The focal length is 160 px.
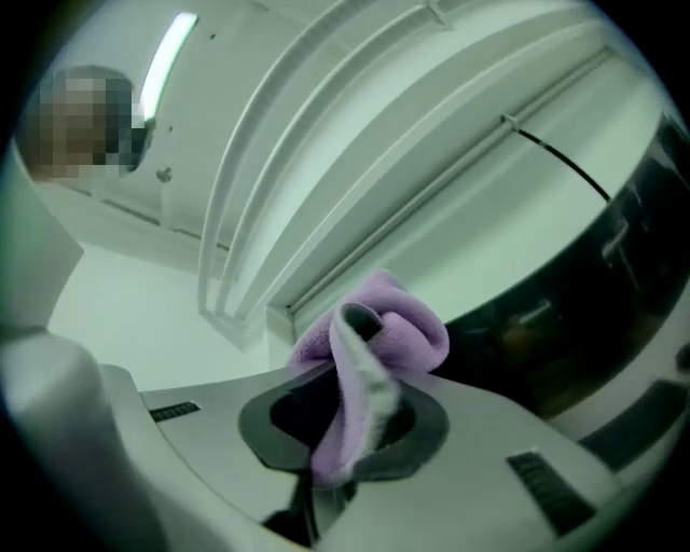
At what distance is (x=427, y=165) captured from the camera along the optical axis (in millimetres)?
576

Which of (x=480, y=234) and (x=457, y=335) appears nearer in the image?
(x=457, y=335)

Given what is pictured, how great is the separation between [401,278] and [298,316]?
0.863m

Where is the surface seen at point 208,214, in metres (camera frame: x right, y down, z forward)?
(-0.765, -0.343, 0.696)

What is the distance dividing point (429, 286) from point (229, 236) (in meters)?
2.608

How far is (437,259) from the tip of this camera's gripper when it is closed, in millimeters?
609

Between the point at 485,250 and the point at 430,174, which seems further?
the point at 430,174

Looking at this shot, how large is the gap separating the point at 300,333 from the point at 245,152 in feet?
3.702

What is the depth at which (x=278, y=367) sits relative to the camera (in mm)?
965

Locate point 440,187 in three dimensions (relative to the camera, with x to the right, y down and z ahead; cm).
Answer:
(40.7, -40.0, 61.8)

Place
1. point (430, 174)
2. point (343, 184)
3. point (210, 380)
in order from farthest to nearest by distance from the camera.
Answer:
point (210, 380), point (343, 184), point (430, 174)

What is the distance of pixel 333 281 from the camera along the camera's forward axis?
99.9 cm

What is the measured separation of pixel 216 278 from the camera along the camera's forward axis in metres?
1.779

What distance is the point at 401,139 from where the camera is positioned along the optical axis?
0.552 m

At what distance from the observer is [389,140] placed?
627mm

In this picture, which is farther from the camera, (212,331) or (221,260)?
(221,260)

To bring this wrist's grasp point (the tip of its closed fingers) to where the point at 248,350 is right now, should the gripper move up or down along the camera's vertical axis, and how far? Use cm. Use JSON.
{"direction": "down", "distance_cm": 66.1}

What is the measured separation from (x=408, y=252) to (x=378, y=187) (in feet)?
1.012

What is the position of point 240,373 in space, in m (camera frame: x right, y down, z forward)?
(-1.118, 1.002, 1.363)

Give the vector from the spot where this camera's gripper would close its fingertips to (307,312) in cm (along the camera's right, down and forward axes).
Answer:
(-28.5, 19.8, 102.0)

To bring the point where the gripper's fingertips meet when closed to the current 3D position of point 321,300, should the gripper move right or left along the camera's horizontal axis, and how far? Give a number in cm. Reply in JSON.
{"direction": "left", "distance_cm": 16.8}

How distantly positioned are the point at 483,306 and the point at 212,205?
1079 mm

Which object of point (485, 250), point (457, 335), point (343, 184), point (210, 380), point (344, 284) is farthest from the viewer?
point (210, 380)

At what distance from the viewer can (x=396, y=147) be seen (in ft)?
1.853

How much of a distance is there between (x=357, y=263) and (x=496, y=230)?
65.4 centimetres

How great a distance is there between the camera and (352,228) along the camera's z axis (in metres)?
0.779

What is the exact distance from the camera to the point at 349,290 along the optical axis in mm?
882
